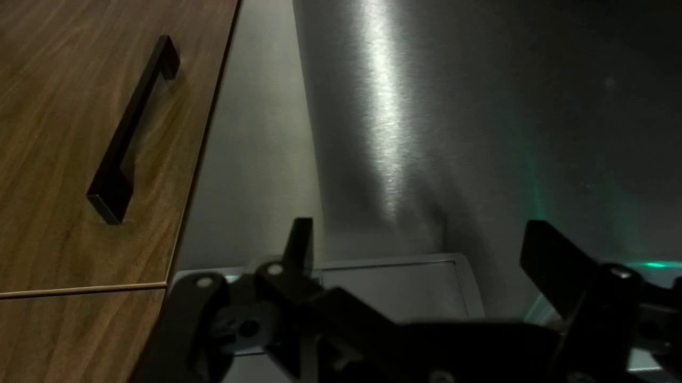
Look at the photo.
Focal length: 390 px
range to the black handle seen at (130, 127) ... 32 centimeters
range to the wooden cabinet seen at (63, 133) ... 36 centimeters
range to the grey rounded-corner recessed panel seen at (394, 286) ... 23 centimeters
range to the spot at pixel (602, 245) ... 25 centimeters
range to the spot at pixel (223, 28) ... 48 centimeters
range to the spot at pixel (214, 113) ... 34 centimeters
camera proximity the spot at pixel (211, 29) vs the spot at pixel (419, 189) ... the spot at pixel (419, 189)
